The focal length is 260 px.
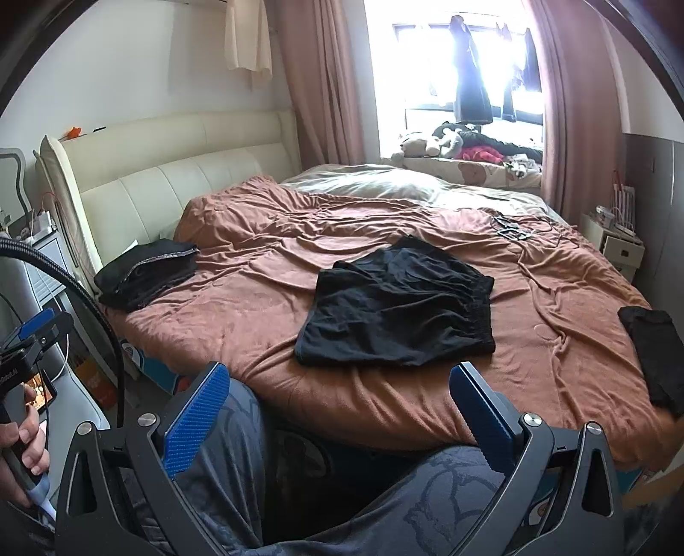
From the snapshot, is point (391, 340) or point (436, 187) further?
point (436, 187)

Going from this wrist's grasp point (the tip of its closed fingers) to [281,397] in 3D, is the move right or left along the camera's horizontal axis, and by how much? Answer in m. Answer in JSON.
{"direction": "left", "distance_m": 0.076}

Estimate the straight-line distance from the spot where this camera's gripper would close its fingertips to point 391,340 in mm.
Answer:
290

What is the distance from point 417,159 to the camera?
65.42 inches

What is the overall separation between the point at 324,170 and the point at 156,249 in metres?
1.24

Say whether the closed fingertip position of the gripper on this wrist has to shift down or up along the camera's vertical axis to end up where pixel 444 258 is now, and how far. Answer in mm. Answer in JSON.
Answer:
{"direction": "up", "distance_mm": 142}

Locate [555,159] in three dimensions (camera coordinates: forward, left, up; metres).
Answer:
(1.138, -1.342, 0.860)

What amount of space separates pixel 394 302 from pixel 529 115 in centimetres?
235.0

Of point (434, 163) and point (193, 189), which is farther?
point (434, 163)

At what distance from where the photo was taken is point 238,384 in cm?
35.3

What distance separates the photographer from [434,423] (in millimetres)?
289

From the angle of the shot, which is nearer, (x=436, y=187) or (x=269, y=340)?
(x=269, y=340)

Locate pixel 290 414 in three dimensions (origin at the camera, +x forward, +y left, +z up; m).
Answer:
(0.351, 0.065, -0.158)

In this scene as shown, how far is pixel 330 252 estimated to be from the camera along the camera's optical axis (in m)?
0.79

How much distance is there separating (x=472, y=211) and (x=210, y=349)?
1082 mm

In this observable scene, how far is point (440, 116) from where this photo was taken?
1927mm

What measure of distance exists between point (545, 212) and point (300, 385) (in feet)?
4.72

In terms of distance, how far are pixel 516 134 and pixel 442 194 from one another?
115.4cm

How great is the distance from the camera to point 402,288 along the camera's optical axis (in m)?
0.53

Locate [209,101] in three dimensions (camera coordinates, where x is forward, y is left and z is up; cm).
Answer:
(116.5, 74.4, 114.1)

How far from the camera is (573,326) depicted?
41.9 cm

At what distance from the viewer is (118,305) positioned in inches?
21.84

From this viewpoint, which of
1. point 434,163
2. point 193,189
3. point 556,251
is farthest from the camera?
point 434,163

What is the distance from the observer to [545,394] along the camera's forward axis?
29.9 centimetres

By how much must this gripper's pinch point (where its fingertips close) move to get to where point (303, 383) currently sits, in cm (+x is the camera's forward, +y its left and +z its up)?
(23.0, 4.7, -7.7)

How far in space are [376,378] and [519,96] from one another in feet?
7.94

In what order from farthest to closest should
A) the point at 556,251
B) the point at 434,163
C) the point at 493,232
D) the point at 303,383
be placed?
the point at 434,163
the point at 493,232
the point at 556,251
the point at 303,383
